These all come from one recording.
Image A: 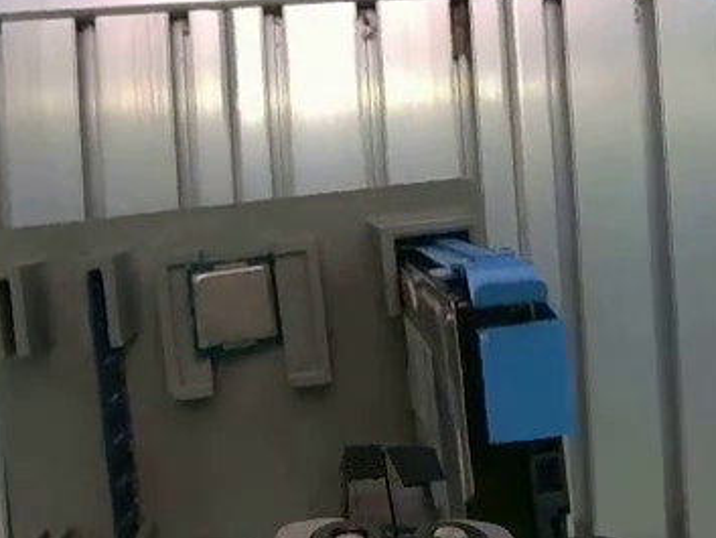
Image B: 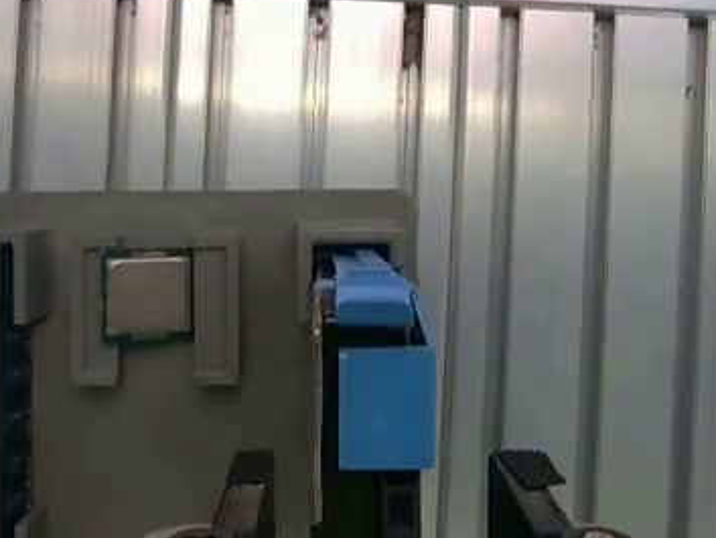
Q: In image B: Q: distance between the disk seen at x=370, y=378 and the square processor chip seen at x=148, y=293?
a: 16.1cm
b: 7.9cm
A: a
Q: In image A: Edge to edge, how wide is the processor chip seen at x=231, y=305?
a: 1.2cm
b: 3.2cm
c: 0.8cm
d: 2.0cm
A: b
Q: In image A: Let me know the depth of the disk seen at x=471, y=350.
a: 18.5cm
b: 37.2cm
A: a
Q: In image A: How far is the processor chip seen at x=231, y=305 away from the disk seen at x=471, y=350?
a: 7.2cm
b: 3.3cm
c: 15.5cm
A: c
